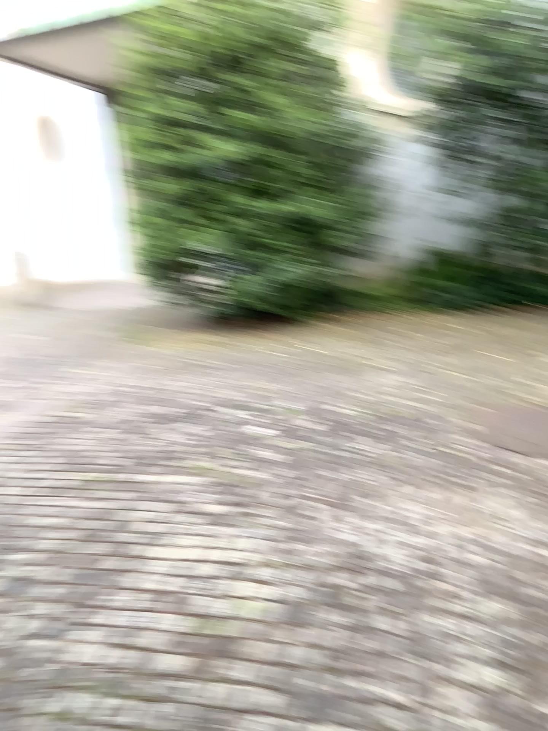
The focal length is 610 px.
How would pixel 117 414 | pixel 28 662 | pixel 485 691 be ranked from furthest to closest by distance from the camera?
pixel 117 414
pixel 28 662
pixel 485 691

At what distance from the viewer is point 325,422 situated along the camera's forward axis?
417cm

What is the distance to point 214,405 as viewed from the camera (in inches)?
187

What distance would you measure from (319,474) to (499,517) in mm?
997

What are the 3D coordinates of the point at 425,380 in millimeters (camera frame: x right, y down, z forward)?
(1221, 134, 4945)

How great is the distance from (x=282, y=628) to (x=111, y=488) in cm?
163

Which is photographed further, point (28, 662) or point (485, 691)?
point (28, 662)

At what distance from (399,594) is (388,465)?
1175 millimetres

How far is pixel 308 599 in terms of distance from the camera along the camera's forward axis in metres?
2.30

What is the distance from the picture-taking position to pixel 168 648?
2119 mm

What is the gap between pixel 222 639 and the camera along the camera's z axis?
2129mm

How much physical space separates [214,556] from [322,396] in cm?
222

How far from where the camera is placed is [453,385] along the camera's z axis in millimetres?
4746

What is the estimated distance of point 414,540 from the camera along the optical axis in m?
2.62

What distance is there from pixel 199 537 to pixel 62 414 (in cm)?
252

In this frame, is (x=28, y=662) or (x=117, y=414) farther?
(x=117, y=414)

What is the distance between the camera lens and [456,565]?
2402 millimetres

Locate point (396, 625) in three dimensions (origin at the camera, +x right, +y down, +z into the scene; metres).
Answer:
(0.42, 0.91, 2.10)

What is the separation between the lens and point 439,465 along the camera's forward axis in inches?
131

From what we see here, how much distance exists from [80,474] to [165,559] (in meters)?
1.26

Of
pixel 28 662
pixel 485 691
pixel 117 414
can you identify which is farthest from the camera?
pixel 117 414

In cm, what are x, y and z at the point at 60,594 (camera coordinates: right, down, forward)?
(-89, 95, 250)
